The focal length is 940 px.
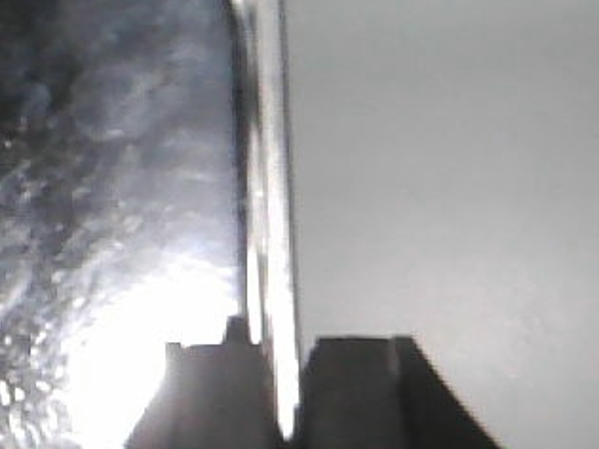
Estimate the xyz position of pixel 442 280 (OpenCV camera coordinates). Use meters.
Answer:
(0.177, 0.069, 1.173)

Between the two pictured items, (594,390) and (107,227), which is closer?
(107,227)

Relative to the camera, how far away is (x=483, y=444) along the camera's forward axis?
9.6 cm

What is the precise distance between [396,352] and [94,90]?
0.085 m

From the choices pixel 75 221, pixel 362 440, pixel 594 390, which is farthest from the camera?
pixel 594 390

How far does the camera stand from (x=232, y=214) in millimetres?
179

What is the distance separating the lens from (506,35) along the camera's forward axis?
3.770ft

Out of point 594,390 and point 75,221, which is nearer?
point 75,221

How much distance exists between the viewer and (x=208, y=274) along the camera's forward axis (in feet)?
0.565

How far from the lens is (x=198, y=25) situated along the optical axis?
0.602 ft

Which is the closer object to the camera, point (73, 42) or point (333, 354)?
point (333, 354)

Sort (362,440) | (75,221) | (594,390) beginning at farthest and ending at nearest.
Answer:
(594,390) > (75,221) > (362,440)

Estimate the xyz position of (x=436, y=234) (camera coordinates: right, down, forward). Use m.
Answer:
(0.169, 0.012, 1.161)

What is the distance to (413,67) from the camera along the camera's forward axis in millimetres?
1175

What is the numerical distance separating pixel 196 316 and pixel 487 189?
970 mm

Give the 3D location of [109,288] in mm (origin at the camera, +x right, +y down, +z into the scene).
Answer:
(-32, 11, 157)

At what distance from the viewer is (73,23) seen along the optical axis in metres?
0.176

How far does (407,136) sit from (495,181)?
0.123 meters

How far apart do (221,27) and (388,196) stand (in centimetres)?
103.6

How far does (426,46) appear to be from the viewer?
118.8 cm

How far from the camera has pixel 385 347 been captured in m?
0.111

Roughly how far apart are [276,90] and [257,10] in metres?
0.017
